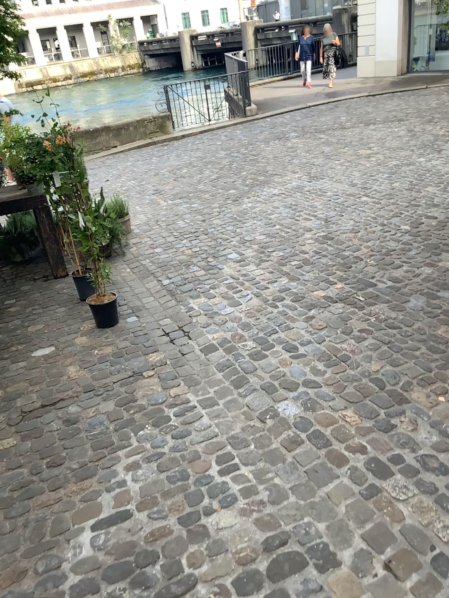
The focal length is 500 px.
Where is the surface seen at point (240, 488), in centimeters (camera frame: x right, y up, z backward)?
(7, -77, -195)

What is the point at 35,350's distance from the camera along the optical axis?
3.21 meters

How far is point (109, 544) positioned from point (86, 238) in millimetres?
2004

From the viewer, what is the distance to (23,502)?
2008mm

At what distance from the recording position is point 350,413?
7.40ft

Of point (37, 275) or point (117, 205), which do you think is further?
point (37, 275)

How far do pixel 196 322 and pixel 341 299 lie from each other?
0.97 m

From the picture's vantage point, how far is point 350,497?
6.05 feet

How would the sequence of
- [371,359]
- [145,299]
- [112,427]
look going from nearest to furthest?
[112,427] → [371,359] → [145,299]

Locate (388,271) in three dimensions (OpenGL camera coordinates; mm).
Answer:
(1179, 154, -3561)

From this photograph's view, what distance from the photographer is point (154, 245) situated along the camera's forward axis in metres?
4.78

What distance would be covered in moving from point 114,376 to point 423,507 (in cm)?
171

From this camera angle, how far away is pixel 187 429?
2318 millimetres

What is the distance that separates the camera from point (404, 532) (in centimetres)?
168

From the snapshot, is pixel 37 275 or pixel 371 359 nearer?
pixel 371 359

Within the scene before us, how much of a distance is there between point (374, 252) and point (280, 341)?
1423 mm

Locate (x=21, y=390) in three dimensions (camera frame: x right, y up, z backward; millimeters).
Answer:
(-1137, -549, -2795)

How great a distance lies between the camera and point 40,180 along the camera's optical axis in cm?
353

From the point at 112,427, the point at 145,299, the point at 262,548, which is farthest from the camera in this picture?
the point at 145,299

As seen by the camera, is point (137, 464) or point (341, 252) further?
point (341, 252)

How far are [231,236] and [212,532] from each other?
3227 mm

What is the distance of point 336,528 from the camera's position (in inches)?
68.5

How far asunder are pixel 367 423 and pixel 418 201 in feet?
10.7
